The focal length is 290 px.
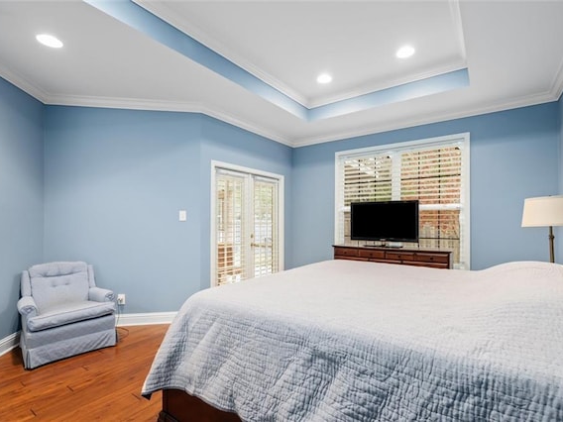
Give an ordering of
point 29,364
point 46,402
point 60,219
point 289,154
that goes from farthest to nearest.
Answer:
point 289,154 > point 60,219 > point 29,364 > point 46,402

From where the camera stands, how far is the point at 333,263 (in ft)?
8.79

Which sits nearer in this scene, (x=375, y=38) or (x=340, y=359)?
(x=340, y=359)

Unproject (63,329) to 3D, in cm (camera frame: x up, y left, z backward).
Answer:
(-100, 183, -250)

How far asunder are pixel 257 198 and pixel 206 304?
298cm

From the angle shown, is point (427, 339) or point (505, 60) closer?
point (427, 339)

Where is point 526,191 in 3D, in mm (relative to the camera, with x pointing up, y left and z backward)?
(218, -2762, -3229)

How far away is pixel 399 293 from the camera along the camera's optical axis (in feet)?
5.35

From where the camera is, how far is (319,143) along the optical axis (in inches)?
190

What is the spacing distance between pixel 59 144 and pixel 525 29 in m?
4.45

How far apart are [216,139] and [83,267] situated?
2080 mm

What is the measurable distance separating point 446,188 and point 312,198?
77.1 inches

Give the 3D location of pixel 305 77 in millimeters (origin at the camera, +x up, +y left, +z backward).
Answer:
(1521, -280, -3326)

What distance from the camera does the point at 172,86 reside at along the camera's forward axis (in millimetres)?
3069

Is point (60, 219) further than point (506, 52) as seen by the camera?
Yes

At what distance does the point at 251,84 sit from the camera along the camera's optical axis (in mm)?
3164

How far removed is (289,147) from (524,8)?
349 cm

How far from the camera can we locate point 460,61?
291cm

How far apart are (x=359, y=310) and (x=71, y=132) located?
362cm

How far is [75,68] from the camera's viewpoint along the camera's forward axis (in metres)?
2.72

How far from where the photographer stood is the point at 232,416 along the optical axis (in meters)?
1.32

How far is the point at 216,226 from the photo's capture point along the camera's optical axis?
149 inches

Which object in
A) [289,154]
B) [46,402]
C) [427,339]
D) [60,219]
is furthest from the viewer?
[289,154]
